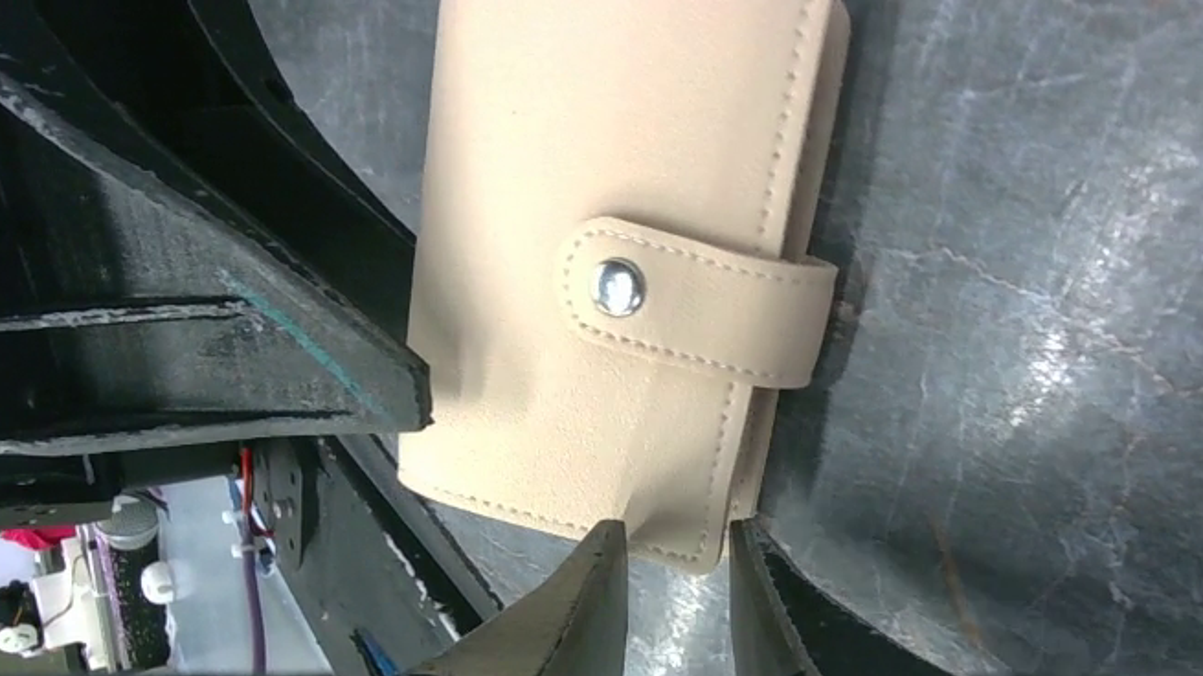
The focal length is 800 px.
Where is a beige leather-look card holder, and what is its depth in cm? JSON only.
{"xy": [621, 292], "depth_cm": 13.4}
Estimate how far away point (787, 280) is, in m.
0.130
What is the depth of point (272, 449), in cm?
39.6
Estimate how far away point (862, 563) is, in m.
0.145
